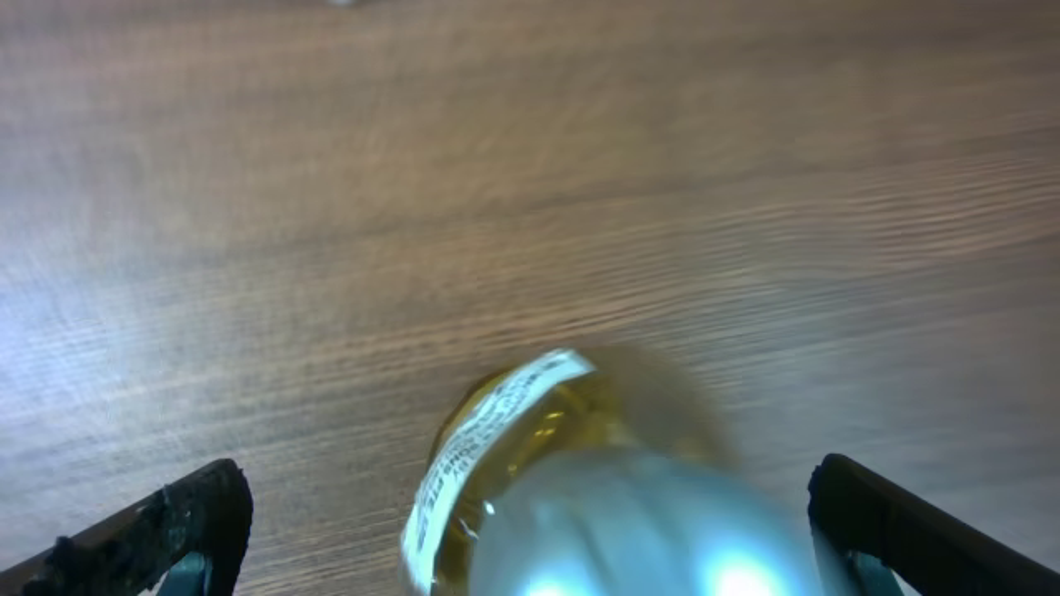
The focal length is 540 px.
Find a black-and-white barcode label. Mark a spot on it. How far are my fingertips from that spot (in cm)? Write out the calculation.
Where the fingertips would meet: pixel (526, 489), depth ≈ 9.5 cm
Black-and-white barcode label: pixel (560, 365), depth ≈ 20.6 cm
Ahead = object depth - fingertip depth = 20.6 - 9.5 = 11.1 cm
Right of the fingertips ≈ 1.2 cm
Down from the fingertips ≈ -0.9 cm
Total distance = √(ahead² + right² + down²) = √(11.1² + 1.2² + (-0.9)²) = 11.2 cm
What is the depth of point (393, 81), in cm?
22.0
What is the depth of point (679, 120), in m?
0.231
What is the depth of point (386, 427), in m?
0.196
